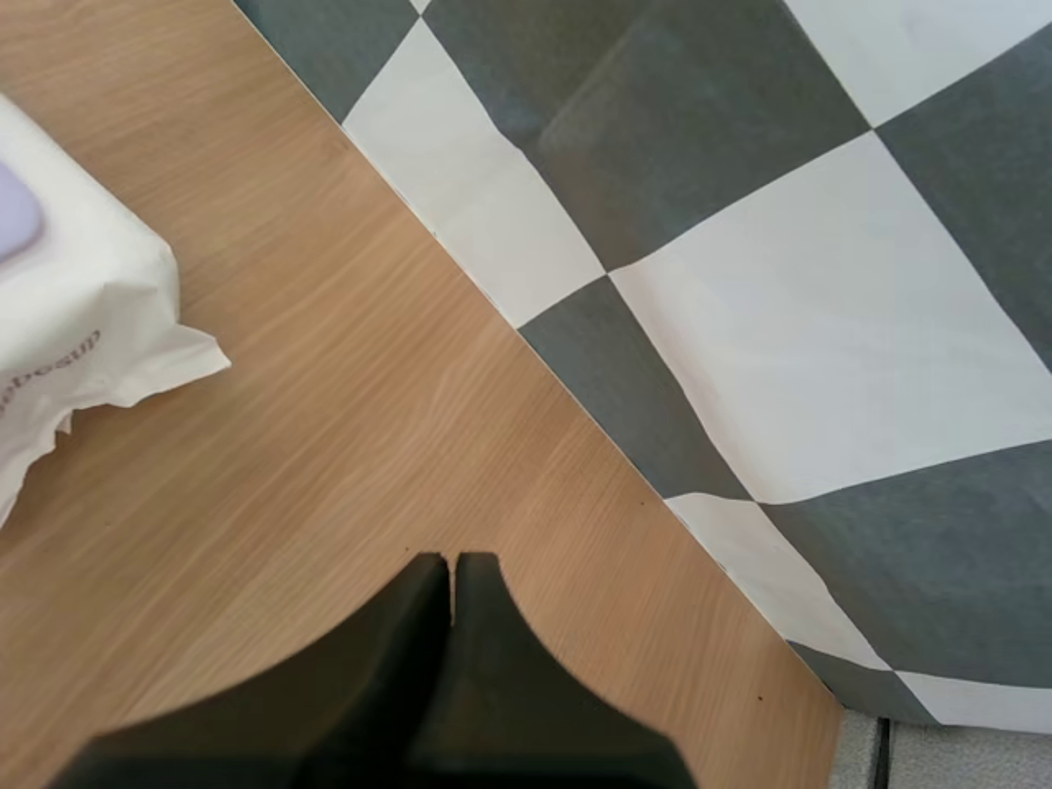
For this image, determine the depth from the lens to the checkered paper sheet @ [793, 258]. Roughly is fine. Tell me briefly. Looks like 26 centimeters.
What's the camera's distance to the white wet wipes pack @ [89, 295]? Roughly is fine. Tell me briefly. Depth: 21 centimeters.
